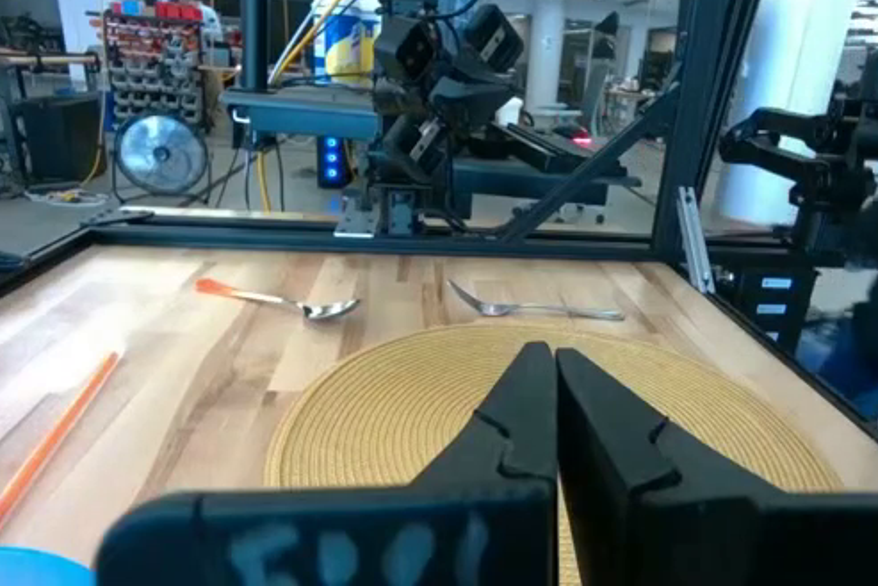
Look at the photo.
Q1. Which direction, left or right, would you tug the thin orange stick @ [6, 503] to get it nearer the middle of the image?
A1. right

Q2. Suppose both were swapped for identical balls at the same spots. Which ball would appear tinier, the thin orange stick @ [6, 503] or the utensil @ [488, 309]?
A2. the utensil

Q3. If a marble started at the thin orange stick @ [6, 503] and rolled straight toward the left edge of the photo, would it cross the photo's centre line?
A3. no

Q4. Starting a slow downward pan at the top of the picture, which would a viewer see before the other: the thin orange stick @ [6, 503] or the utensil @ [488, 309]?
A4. the utensil

